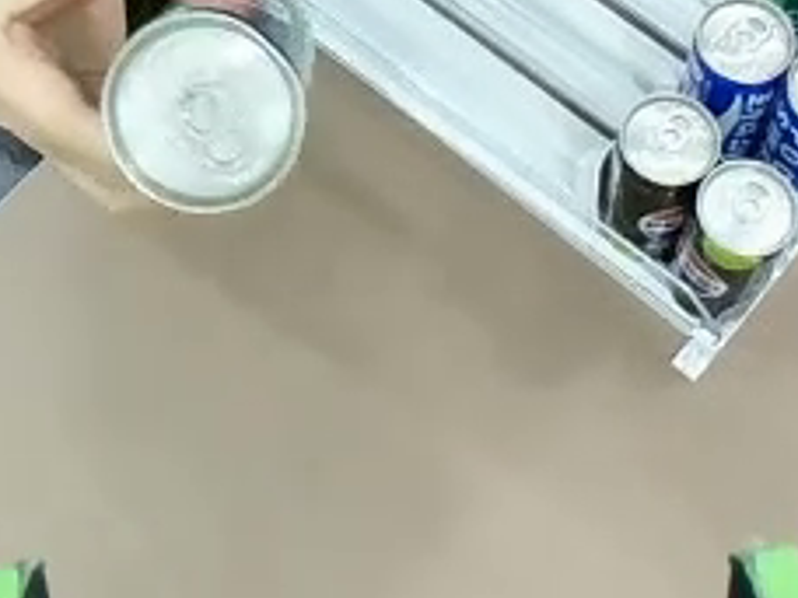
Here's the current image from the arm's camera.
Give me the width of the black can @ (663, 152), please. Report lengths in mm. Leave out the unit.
44
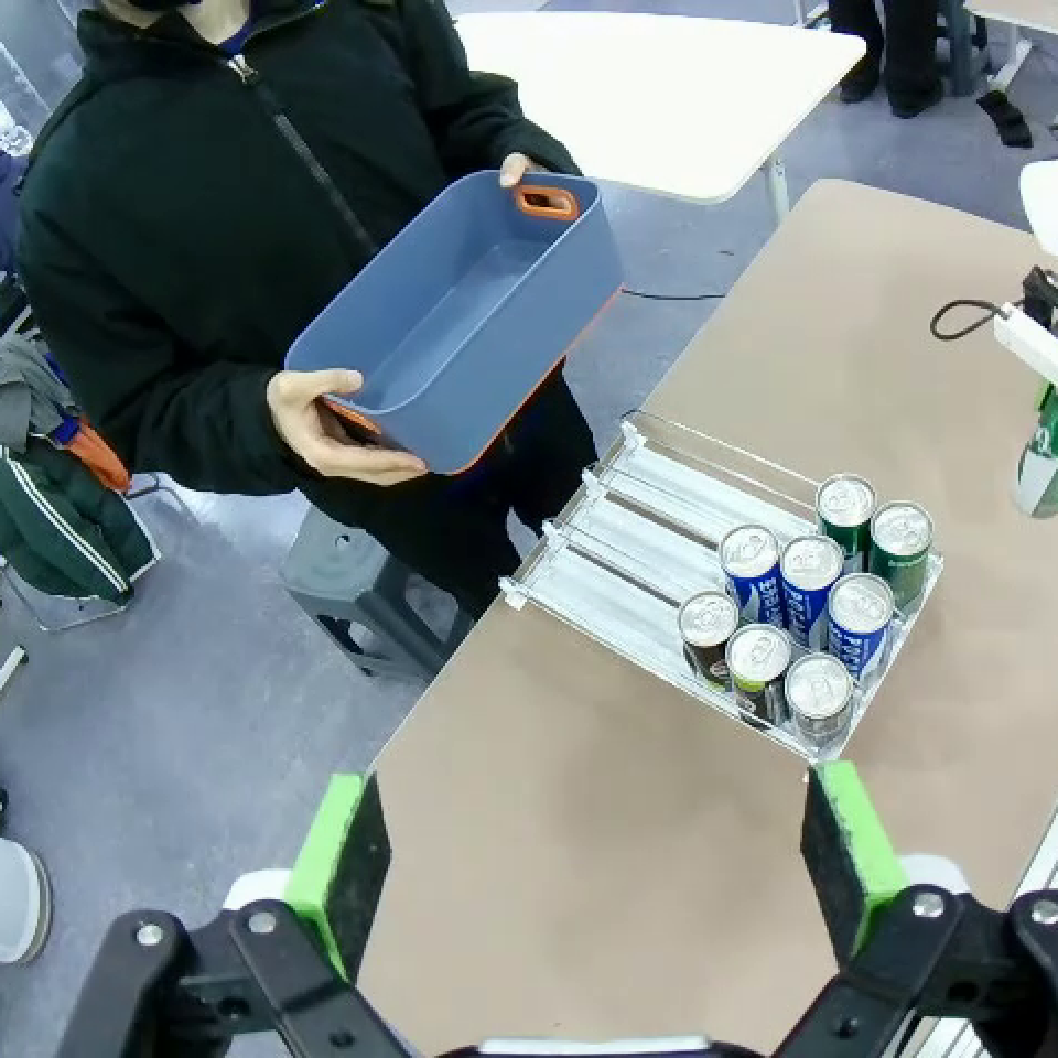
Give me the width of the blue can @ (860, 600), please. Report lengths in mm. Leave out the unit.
45
